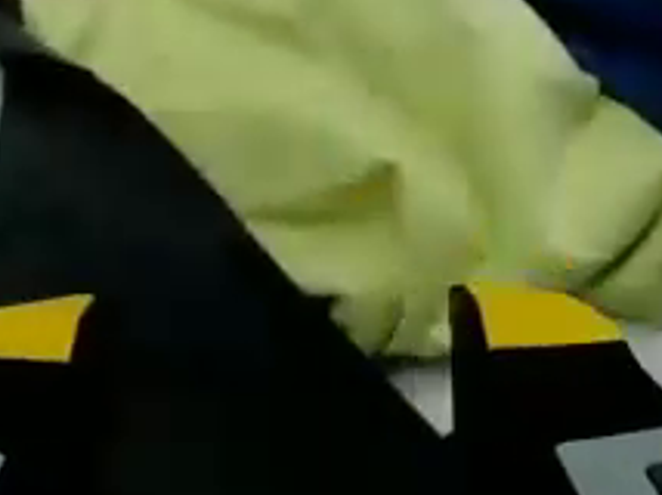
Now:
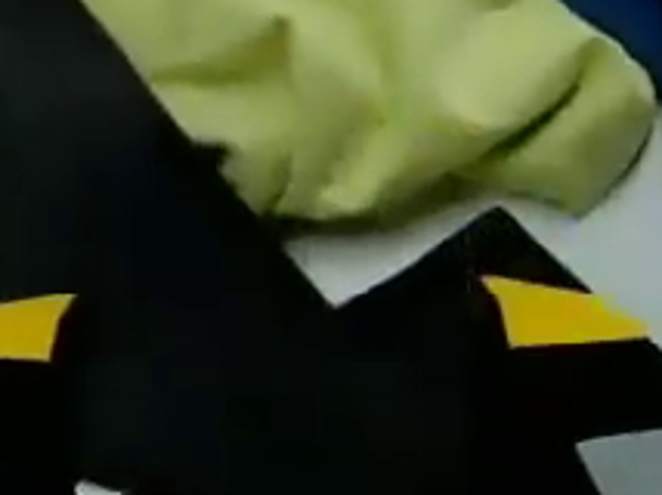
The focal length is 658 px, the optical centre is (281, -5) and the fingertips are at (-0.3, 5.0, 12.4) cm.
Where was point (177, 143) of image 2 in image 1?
[286, 290]
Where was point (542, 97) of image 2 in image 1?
[634, 224]
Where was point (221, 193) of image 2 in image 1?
[330, 334]
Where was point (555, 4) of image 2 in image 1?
[628, 115]
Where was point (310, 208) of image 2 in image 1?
[419, 347]
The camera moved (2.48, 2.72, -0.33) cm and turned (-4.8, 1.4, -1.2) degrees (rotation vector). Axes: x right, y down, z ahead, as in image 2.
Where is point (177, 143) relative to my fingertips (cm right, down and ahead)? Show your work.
Same point in image 1: (286, 290)
Lens distortion: large, but it has little effect on this depth
Without the rotation = (286, 290) rotated by (4.8, -1.4, 1.2) degrees = (265, 226)
Disparity in x = 265 - 177 = 88 px
Pixels from centre = 265 - 281 = -16 px
Depth = (focal length * move right - pixels from centre * move ahead) / disparity = (658 * 2.48 - (-16) * (-0.33)) / 88 = (1631.84 - 5.28) / 88 = 1626.56 / 88 = 18.5 cm
Right of the camera ≈ -3.0 cm
Down from the camera ≈ 4.3 cm
Offset = (right, down, depth) - fingertips = (-3.0, 4.3, 18.5) - (-0.3, 5.0, 12.4) = (-2.7, -0.7, 6.1) cm
Would the fingertips close on that exact spot? no
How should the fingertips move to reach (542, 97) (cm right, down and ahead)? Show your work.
Same point in image 1: (634, 224)
Lens distortion: too large to triangulate
Depth by eye ≈ 18.7 cm
Right of the camera ≈ 7.9 cm
Down from the camera ≈ 3.1 cm
Offset = (right, down, depth) - fingertips = (7.9, 3.1, 18.7) - (-0.3, 5.0, 12.4) = (8.2, -1.9, 6.3) cm
Would the fingertips close on that exact spot? no
